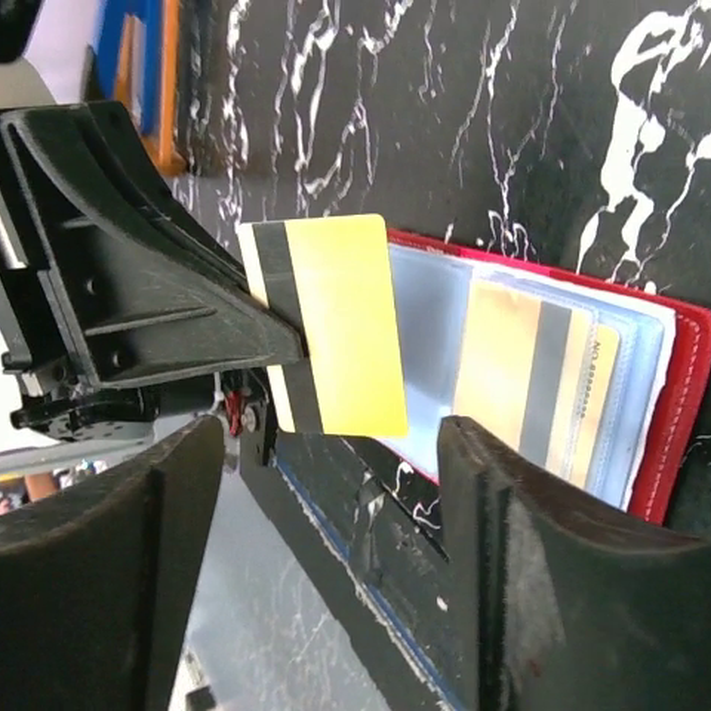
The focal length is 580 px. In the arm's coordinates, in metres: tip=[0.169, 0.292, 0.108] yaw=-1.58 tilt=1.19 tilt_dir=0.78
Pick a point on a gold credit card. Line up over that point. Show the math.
Gold credit card: at (526, 344)
Going straight down, the gripper lands at: (545, 392)
Offset right in the image ≈ -0.008 m
Offset up in the image ≈ 0.015 m
Image right, in the arm's axes = (cos(yaw), sin(yaw)) = (cos(-1.58), sin(-1.58)) = (-0.009, -1.000)
Image up, in the arm's axes = (-sin(yaw), cos(yaw)) = (1.000, -0.009)
Move = offset right * image right + offset up * image up = -0.008 * (-0.009, -1.000) + 0.015 * (1.000, -0.009) = (0.015, 0.008) m
Target = tip + move = (0.169, 0.292) + (0.015, 0.008) = (0.184, 0.300) m
Distance to move = sqrt(0.015^2 + 0.008^2) = 0.017 m
Lined up before moving (within 0.02 m)? 0.017 < 0.02, so yes
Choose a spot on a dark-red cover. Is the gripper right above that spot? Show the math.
Dark-red cover: at (696, 325)
Going straight down, the gripper lands at: (545, 392)
Offset right in the image ≈ 0.045 m
Offset up in the image ≈ 0.026 m
Image right, in the arm's axes = (cos(yaw), sin(yaw)) = (cos(-1.58), sin(-1.58)) = (-0.009, -1.000)
Image up, in the arm's axes = (-sin(yaw), cos(yaw)) = (1.000, -0.009)
Move = offset right * image right + offset up * image up = 0.045 * (-0.009, -1.000) + 0.026 * (1.000, -0.009) = (0.026, -0.045) m
Target = tip + move = (0.169, 0.292) + (0.026, -0.045) = (0.195, 0.247) m
Distance to move = sqrt(0.026^2 + (-0.045)^2) = 0.052 m
Lined up (within 0.02 m)? 0.052 >= 0.02, so no
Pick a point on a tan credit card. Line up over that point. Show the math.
Tan credit card: at (319, 273)
Going straight down, the gripper lands at: (545, 392)
Offset right in the image ≈ -0.052 m
Offset up in the image ≈ 0.039 m
Image right, in the arm's axes = (cos(yaw), sin(yaw)) = (cos(-1.58), sin(-1.58)) = (-0.009, -1.000)
Image up, in the arm's axes = (-sin(yaw), cos(yaw)) = (1.000, -0.009)
Move = offset right * image right + offset up * image up = -0.052 * (-0.009, -1.000) + 0.039 * (1.000, -0.009) = (0.039, 0.052) m
Target = tip + move = (0.169, 0.292) + (0.039, 0.052) = (0.208, 0.344) m
Distance to move = sqrt(0.039^2 + 0.052^2) = 0.065 m
Lined up before moving (within 0.02 m)? 0.065 >= 0.02, so no
